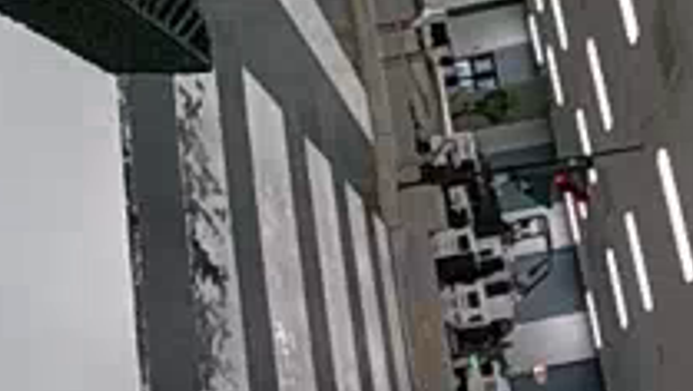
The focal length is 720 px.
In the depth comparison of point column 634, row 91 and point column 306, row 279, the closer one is point column 306, row 279.
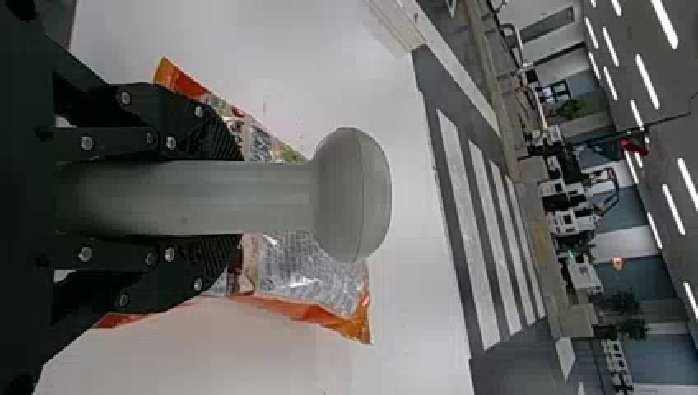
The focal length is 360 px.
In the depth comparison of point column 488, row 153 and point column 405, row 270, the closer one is point column 405, row 270.
